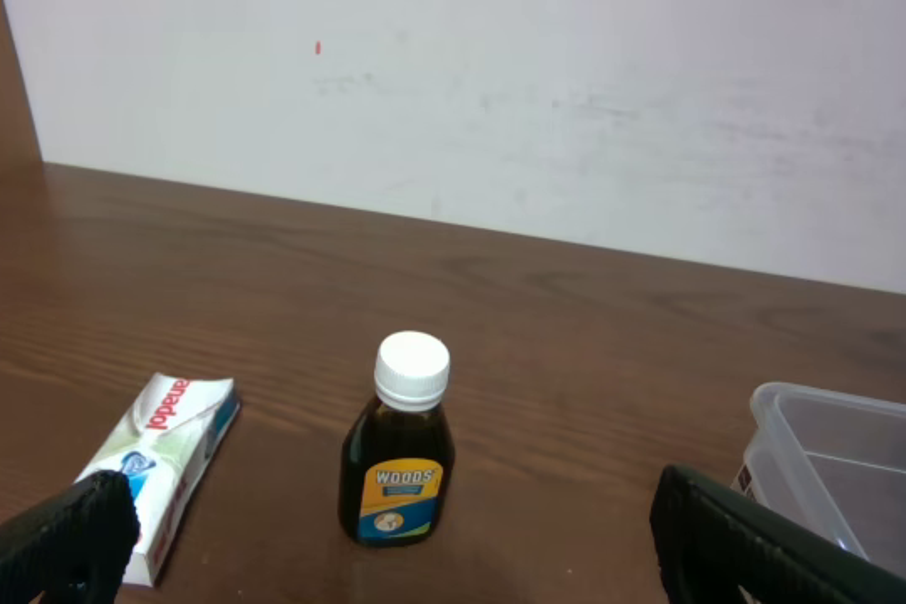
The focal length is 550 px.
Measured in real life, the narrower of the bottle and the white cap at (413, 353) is the white cap.
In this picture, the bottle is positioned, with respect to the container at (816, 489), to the left.
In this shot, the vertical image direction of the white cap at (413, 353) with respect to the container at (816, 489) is up.
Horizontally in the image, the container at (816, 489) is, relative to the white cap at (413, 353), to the right.
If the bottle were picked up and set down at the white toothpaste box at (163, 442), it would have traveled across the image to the left.
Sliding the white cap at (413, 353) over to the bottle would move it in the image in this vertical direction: down.
